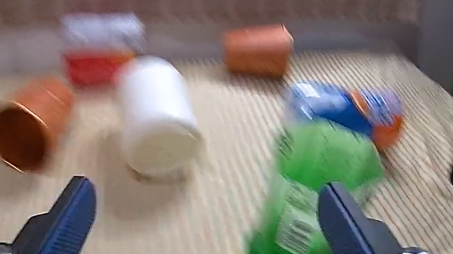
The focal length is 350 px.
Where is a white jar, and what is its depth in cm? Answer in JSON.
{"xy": [162, 136], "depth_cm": 27.7}
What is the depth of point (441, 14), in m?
0.600
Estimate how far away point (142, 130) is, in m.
0.272
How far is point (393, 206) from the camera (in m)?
0.284
